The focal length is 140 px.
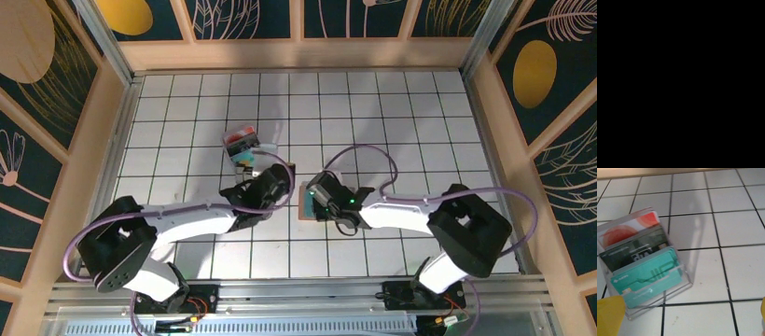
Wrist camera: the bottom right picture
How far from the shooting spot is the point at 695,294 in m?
0.21

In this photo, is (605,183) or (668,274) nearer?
(668,274)

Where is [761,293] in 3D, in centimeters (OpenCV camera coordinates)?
(12.1, 6.2, 19.9)

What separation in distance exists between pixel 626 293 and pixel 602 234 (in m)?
0.09

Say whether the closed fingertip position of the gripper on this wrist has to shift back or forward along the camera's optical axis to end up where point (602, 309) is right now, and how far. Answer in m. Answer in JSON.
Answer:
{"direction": "back", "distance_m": 0.018}

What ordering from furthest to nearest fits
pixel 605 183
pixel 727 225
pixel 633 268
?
1. pixel 605 183
2. pixel 727 225
3. pixel 633 268

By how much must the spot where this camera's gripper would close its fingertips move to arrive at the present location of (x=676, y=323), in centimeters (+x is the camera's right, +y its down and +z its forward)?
(-1.4, 6.5, 9.8)

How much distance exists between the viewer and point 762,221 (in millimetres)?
282

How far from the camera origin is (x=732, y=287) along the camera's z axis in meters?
0.21

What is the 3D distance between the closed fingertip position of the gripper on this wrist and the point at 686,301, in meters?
0.12

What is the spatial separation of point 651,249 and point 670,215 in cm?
14.1

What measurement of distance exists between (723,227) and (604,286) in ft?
0.81

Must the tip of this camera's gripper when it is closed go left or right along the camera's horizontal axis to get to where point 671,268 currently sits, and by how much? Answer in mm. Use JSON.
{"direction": "left", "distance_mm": 22}

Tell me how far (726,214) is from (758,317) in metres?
0.21

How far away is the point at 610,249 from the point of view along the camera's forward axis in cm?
19.4

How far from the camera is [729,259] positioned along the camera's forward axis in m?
0.24

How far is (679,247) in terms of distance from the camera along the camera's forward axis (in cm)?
26.8

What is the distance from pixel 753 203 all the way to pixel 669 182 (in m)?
0.24

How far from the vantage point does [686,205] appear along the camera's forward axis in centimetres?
34.0

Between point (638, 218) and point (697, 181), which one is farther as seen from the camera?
point (697, 181)

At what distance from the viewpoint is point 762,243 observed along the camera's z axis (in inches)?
9.83

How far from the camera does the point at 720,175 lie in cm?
40.5

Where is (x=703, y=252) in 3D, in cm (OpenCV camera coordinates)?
(4.2, 0.0, 25.5)

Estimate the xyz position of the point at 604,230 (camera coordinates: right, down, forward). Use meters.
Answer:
(-0.105, -0.029, 0.197)

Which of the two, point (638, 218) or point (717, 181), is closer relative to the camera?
point (638, 218)

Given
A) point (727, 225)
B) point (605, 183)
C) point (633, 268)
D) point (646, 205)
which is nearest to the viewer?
point (633, 268)
